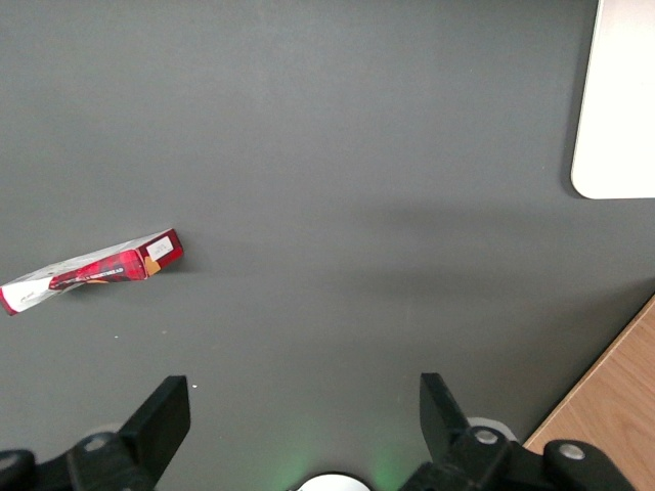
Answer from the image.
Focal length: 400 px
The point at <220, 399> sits 67.0 centimeters from the camera.
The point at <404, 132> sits 50.5 centimeters from the camera.
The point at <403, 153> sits 51.4 centimeters from the camera.
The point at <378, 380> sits 63.4 centimeters from the camera.
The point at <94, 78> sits 51.1 centimeters from the camera.
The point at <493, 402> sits 63.3 centimeters from the camera.
